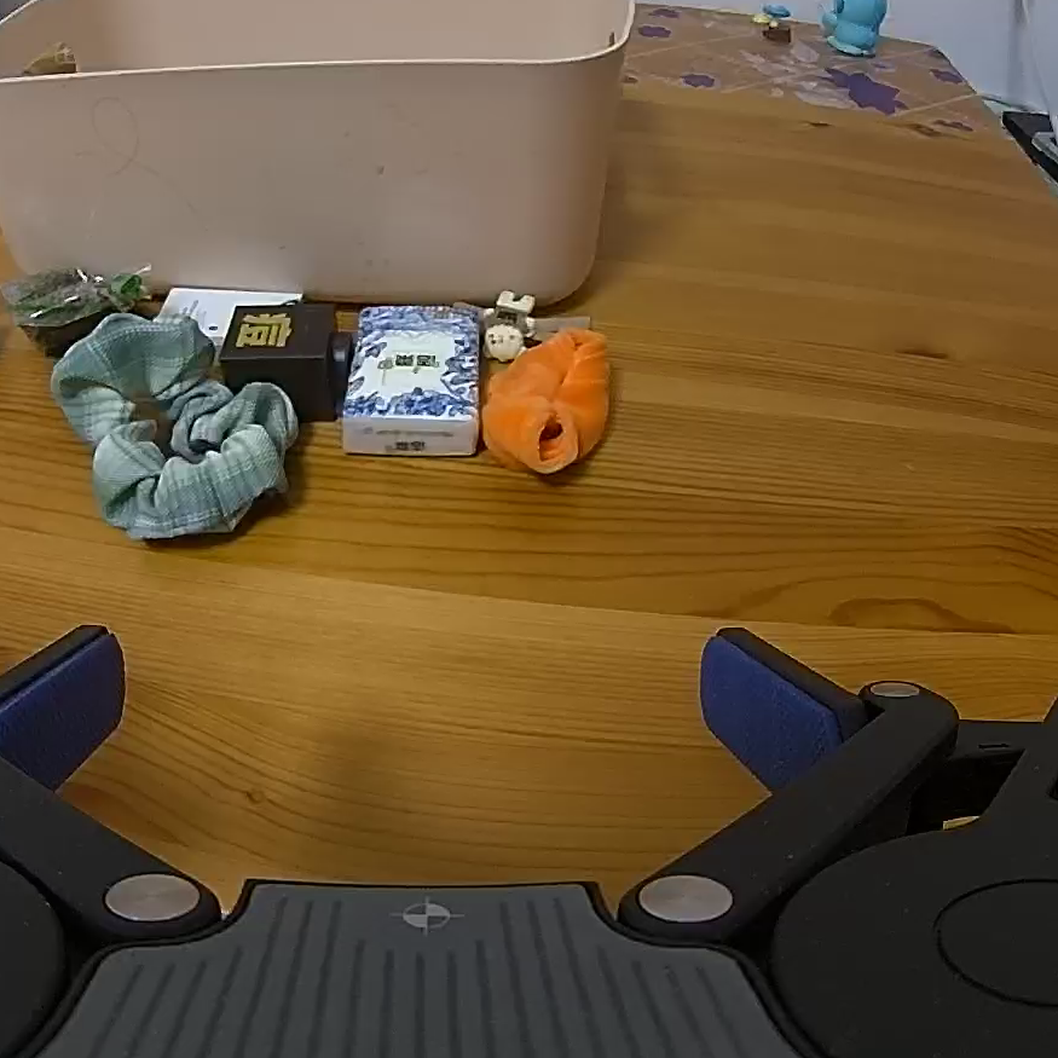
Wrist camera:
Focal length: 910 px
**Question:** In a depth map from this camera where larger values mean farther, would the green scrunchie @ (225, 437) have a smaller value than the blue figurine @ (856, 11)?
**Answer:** yes

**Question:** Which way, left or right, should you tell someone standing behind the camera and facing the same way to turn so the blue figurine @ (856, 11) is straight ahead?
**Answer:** right

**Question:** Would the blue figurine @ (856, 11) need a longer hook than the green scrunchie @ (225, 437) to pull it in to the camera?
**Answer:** yes

